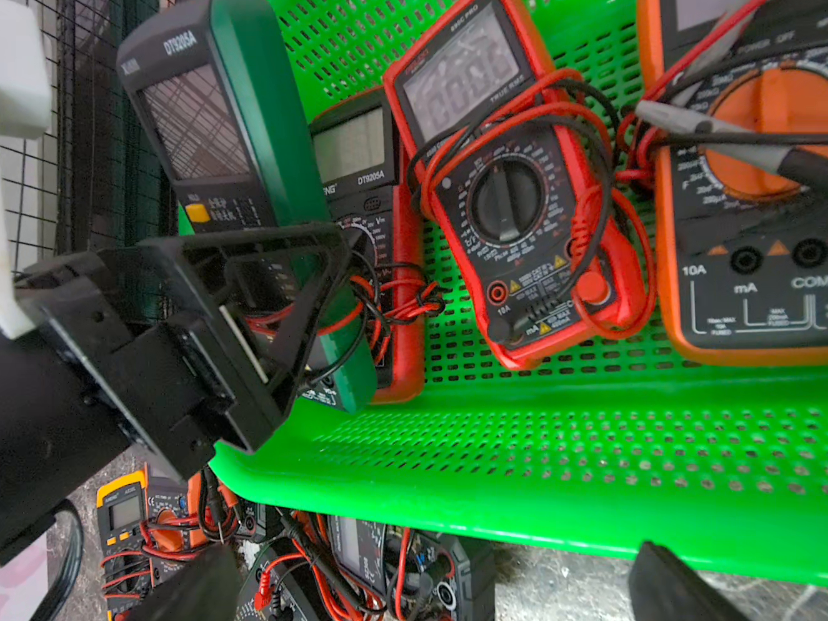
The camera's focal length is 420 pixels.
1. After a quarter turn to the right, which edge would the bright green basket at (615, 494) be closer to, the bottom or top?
bottom
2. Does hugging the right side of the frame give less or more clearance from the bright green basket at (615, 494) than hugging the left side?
less
